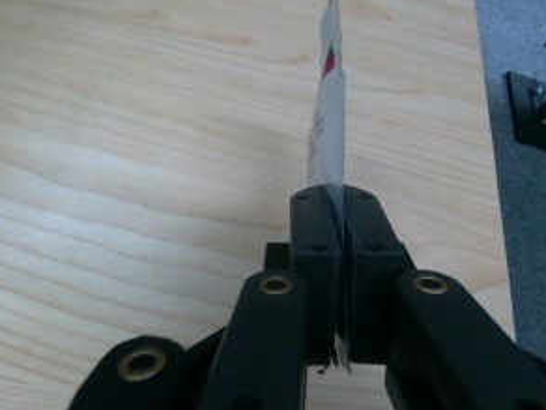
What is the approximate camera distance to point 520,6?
1.555 m

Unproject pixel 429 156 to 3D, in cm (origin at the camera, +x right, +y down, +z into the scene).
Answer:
(7.8, -2.4, 20.0)

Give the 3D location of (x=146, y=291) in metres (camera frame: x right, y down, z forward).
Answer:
(-0.044, 0.030, 0.144)

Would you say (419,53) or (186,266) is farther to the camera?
(419,53)

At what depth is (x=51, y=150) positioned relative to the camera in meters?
0.165

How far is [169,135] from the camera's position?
17.9 centimetres

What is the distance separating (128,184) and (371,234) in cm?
11.2

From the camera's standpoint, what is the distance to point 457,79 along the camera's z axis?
0.235 m

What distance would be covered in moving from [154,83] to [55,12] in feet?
0.221

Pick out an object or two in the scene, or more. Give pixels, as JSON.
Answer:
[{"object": "thin white packet", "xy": [328, 120]}]

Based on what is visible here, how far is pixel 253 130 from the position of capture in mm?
189

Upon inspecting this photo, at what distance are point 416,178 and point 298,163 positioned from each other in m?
0.057

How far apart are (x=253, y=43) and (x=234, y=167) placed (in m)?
0.083

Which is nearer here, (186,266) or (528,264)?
(186,266)

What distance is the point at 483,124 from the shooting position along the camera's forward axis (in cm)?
21.9

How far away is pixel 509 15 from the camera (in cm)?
150.0

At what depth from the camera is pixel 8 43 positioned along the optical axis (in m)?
0.190

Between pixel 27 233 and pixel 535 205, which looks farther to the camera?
pixel 535 205
